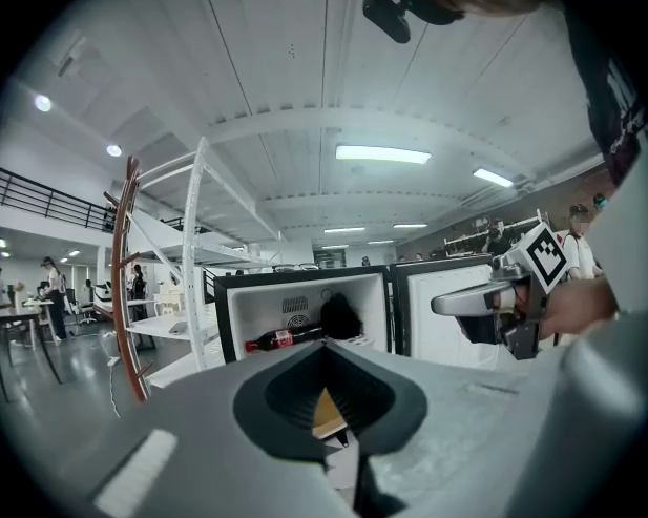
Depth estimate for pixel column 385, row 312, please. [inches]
16.4 inches
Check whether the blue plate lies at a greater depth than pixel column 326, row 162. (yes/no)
This photo doesn't show any blue plate.
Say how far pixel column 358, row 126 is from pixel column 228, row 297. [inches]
76.2 inches
